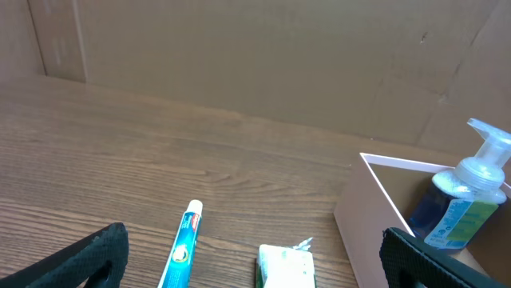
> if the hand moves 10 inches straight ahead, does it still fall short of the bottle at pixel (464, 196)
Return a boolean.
False
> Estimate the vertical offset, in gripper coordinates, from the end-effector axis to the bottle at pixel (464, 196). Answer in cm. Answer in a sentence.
The up/down move of the end effector in its own frame that lines it up with the bottle at pixel (464, 196) is 10.6 centimetres down.
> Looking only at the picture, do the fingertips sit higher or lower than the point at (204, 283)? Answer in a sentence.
The fingertips are higher in the picture.
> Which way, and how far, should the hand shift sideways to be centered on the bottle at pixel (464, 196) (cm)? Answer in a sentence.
In the left-right direction, the bottle at pixel (464, 196) is displaced from the claw by 23.3 centimetres to the right.
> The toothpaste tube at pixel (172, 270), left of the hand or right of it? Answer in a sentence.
The toothpaste tube at pixel (172, 270) lies to the gripper's left.
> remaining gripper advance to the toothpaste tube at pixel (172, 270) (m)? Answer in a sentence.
The toothpaste tube at pixel (172, 270) lies ahead of the gripper tips, along the gripper axis, by 0.093 metres.
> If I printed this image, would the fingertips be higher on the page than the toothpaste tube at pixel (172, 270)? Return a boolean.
True.
